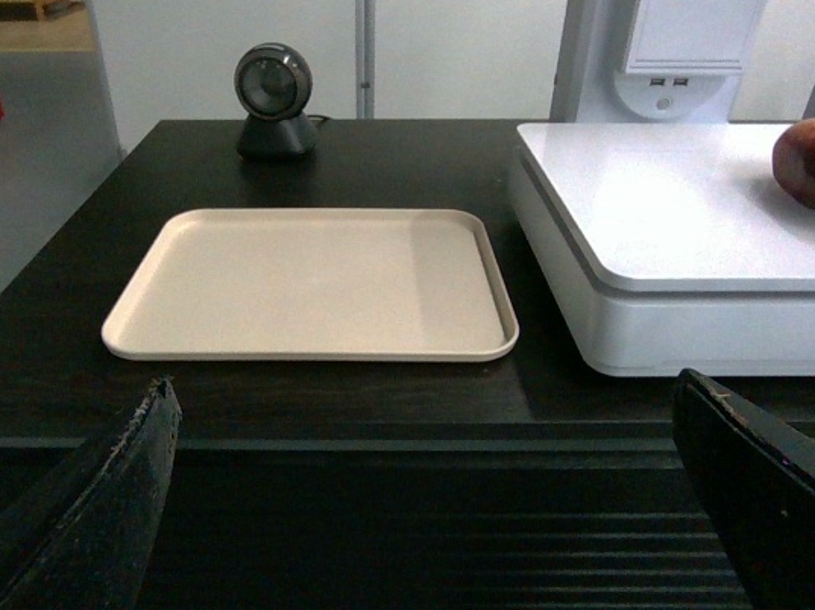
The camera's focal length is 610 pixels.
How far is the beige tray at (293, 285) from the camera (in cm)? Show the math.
Real size ≈ 30.3 cm
Opposite edges: (128, 285), (503, 285)
Size in the image = 503 - 128 = 375 px
Depth = focal length * real size / size in the image = 610 * 30.3 / 375 = 49.3 cm
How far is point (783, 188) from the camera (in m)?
0.445
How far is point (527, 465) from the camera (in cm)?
39.2
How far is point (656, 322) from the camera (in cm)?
36.8
